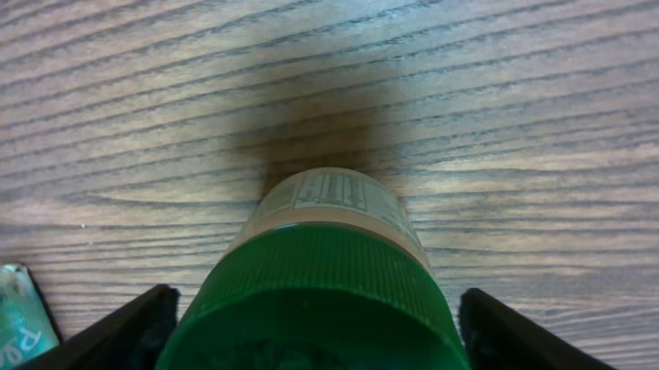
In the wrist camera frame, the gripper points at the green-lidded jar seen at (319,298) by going up.
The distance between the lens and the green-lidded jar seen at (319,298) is 2.3 inches.
